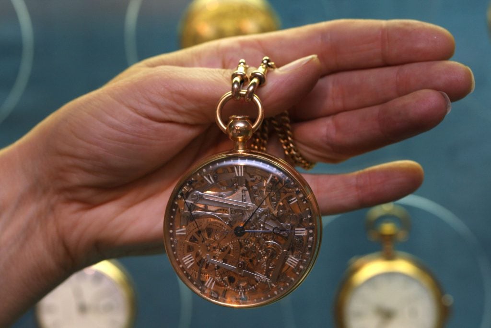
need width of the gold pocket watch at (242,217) Approximately 60 mm.
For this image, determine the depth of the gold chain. 392 mm from the camera.
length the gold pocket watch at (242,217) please I'd put the gold pocket watch at (242,217) at 95 mm.
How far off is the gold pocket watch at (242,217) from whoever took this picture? 348 mm or so.
